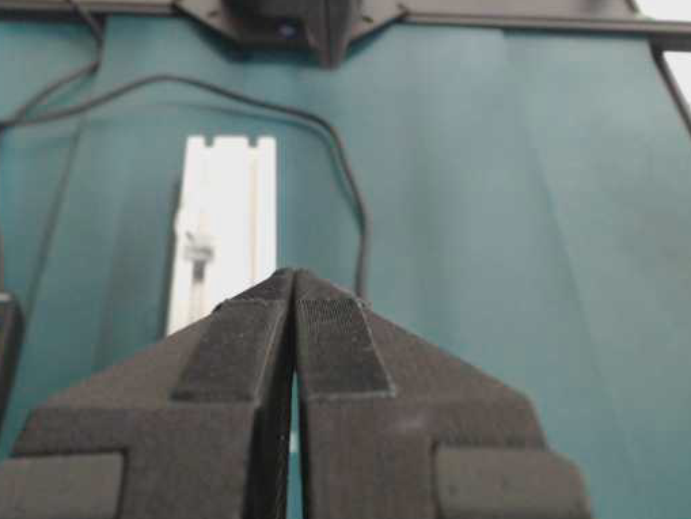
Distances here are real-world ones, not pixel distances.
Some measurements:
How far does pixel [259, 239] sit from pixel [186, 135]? 14.3 cm
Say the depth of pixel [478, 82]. 70.4 cm
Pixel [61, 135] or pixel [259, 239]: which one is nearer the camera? pixel [259, 239]
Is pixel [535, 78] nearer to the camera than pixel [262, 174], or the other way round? pixel [262, 174]
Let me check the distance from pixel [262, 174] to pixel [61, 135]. 16.3 cm
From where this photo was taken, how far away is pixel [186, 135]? 63.2 cm
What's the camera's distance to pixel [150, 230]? 56.4 cm
